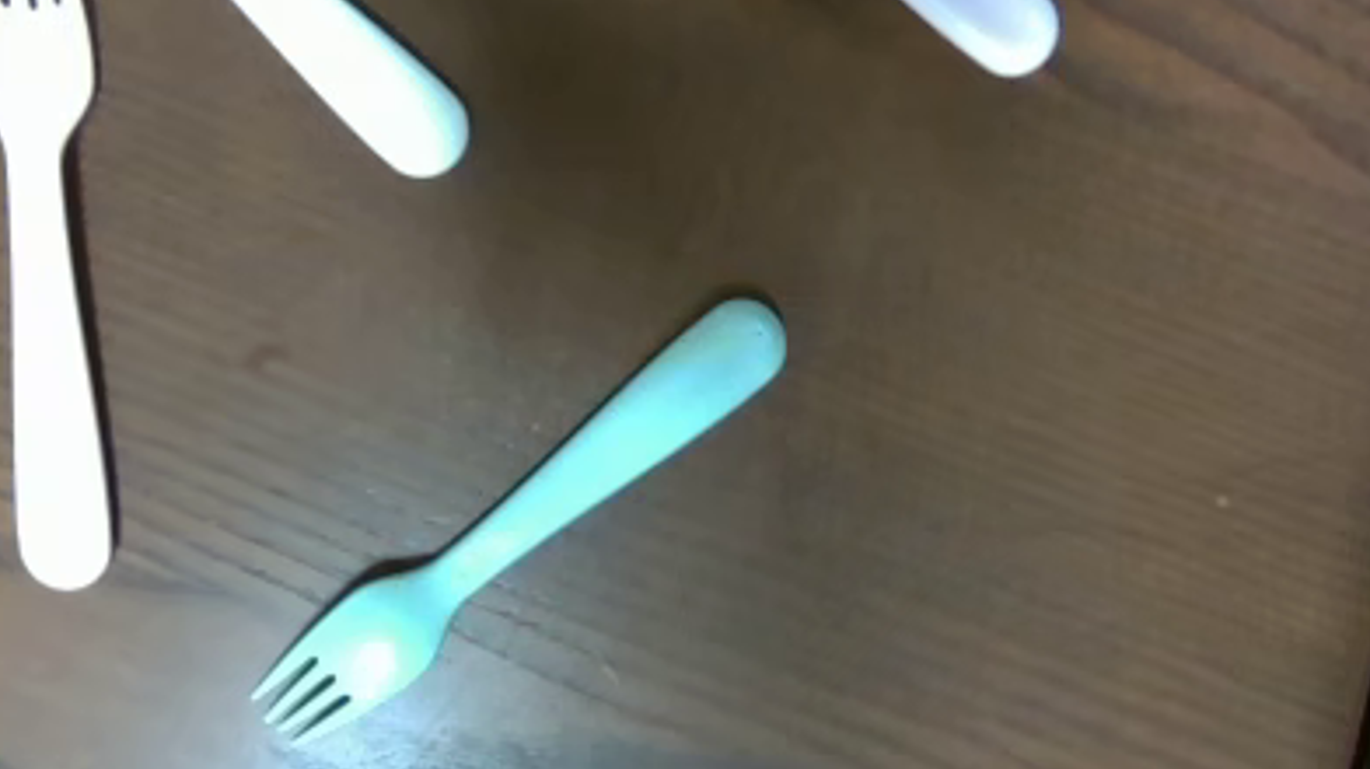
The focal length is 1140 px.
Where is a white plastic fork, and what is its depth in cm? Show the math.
Position in the image: (365, 651)
Opposite edges: (275, 726), (770, 310)
Span in pixels = √((770 - 275)² + (726 - 310)²) = 647 px
Real span ≈ 16.0 cm
Distance = focal length × real span / span in pixels = 1140 × 16.0 / 647 = 28.2 cm
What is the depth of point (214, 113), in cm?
27.2
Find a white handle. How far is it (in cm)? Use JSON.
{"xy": [347, 57], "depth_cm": 26.9}
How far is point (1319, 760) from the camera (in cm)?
29.5
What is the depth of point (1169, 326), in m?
0.283
